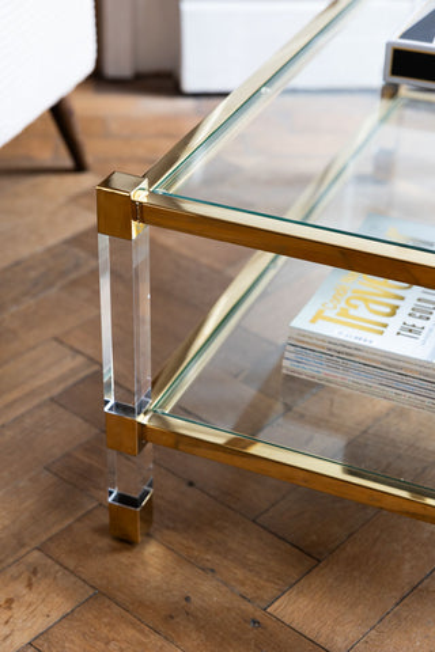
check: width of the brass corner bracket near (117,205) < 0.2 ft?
Yes.
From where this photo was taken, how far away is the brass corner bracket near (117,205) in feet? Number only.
4.9
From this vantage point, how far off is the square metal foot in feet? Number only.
5.5
